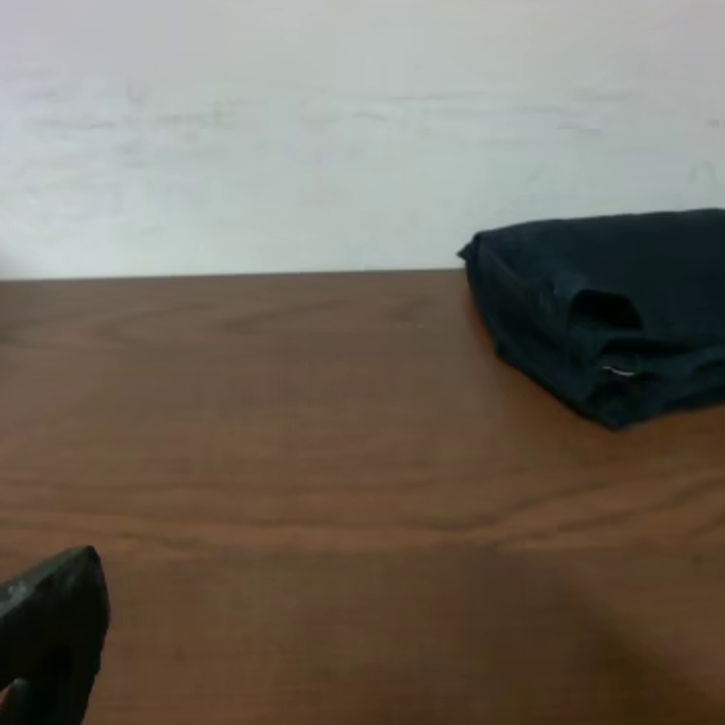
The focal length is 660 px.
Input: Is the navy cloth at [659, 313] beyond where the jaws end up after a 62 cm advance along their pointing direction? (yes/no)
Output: no
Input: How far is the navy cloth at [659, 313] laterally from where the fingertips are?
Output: right 16.6 cm
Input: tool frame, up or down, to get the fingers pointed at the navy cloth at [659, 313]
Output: down
